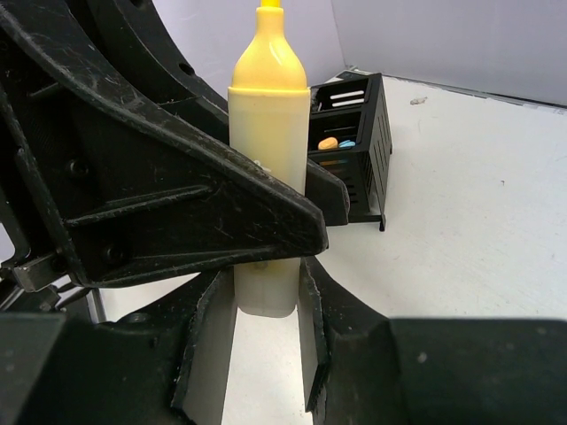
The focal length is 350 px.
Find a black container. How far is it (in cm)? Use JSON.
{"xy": [349, 111], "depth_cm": 44.2}
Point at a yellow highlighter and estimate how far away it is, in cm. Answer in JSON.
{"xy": [268, 92], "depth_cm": 9.2}
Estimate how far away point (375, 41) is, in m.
0.77
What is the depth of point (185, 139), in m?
0.09
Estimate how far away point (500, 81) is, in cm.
60.3
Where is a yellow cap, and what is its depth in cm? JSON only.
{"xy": [268, 66], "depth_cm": 9.1}
